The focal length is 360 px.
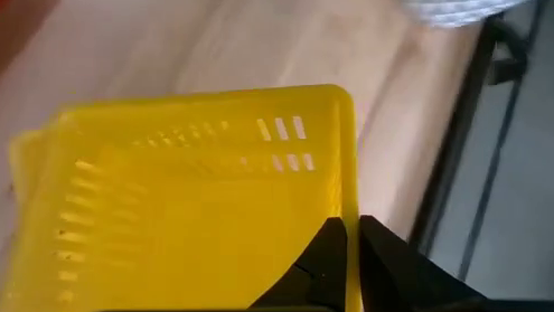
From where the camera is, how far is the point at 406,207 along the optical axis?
33.7 cm

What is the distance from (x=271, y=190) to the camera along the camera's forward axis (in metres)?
0.19

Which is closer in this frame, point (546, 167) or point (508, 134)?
point (508, 134)

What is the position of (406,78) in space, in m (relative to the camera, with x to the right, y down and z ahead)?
(0.126, -0.075, 0.346)

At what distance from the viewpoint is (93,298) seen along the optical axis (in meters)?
0.17

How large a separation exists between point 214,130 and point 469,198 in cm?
184.1

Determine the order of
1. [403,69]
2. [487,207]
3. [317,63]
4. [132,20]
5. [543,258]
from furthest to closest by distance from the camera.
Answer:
[543,258] > [487,207] > [403,69] > [317,63] > [132,20]

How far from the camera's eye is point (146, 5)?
0.24 meters

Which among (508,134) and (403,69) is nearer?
(403,69)

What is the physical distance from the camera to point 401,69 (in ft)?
1.13

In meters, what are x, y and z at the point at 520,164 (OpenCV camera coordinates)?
(1.390, 0.049, 1.935)

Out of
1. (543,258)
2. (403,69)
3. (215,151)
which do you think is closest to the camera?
(215,151)

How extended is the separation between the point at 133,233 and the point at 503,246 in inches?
83.77

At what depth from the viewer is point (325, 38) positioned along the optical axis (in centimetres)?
30.4

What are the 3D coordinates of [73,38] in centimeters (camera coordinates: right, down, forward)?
(-11.5, -6.7, 22.3)

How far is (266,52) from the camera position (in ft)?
0.92

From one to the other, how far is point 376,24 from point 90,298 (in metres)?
0.30

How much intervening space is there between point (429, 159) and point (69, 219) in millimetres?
308

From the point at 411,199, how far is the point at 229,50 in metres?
0.21

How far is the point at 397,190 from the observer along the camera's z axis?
332 millimetres

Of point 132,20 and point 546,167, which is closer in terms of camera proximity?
point 132,20

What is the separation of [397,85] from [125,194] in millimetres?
257

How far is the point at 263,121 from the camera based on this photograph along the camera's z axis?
15.3 centimetres
